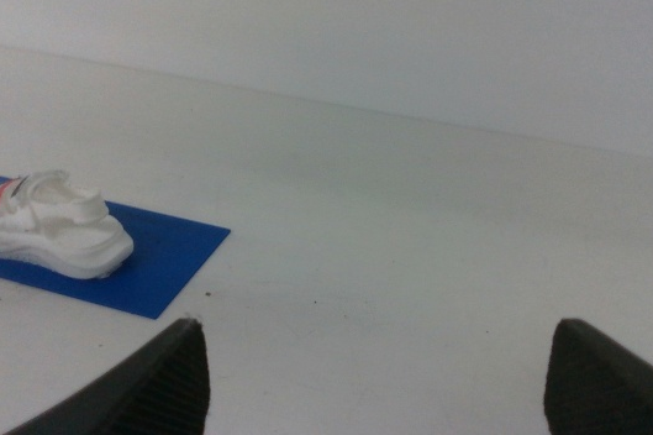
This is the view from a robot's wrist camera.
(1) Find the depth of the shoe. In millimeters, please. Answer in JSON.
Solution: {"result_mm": 340}
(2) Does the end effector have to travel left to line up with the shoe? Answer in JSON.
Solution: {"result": true}
